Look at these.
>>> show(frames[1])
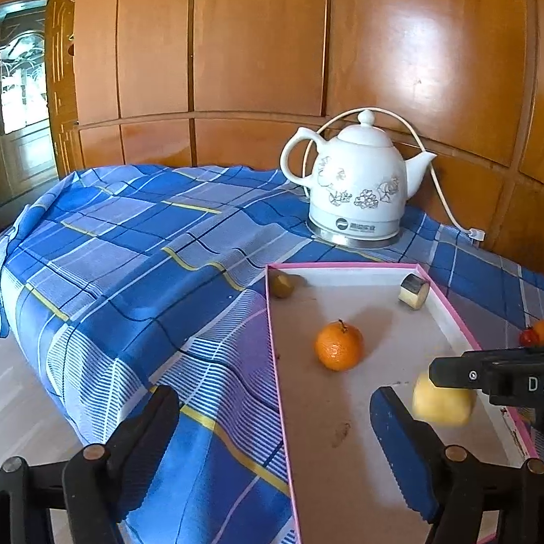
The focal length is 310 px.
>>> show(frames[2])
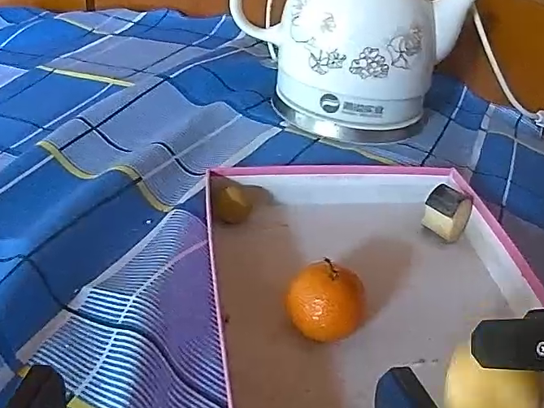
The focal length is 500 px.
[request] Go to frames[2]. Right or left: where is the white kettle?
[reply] right
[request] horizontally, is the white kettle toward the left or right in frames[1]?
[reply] right
